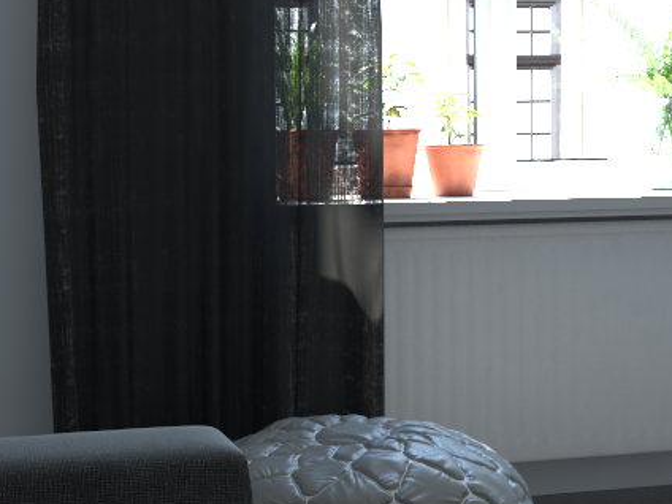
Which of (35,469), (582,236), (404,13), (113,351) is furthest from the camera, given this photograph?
(404,13)

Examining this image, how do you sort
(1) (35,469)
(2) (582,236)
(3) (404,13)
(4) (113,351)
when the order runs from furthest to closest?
(3) (404,13), (2) (582,236), (4) (113,351), (1) (35,469)

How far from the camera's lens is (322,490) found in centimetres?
240

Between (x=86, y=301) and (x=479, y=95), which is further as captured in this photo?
(x=479, y=95)

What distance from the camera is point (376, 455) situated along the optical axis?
2479 mm

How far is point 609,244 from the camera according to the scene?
3566 millimetres

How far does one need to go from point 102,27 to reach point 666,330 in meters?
1.65

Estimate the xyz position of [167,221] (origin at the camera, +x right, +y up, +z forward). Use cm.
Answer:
(-37, 7, 305)

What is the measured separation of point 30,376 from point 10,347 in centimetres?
8

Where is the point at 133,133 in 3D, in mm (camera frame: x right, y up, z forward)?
(-437, 256, 2990)

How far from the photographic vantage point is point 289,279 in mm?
3117

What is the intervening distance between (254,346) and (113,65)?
71cm

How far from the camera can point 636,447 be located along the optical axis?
3628 millimetres

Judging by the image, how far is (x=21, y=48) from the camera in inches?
120

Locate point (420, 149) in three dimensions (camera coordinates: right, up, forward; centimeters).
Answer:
(23, 28, 389)

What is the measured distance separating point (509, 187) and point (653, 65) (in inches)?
20.1

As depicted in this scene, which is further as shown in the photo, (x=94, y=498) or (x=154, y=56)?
(x=154, y=56)

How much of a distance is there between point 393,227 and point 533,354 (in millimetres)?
477

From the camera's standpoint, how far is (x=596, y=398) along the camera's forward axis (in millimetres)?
3585

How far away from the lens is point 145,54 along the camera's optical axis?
2996mm

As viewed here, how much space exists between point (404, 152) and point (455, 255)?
299mm

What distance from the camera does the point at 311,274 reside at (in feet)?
10.4

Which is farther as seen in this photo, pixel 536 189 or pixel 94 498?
pixel 536 189
